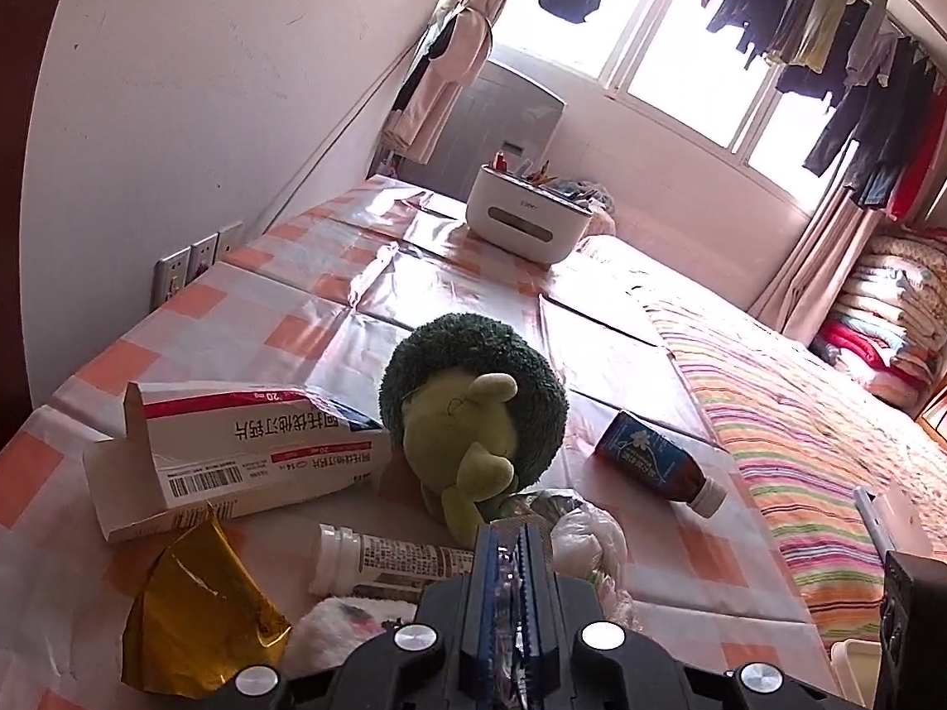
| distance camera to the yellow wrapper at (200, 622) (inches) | 6 |
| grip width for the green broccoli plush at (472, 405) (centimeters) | 11 |
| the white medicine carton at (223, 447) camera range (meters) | 0.21 |
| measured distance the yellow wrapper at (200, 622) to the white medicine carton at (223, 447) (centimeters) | 9 |
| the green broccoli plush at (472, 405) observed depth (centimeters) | 25 |
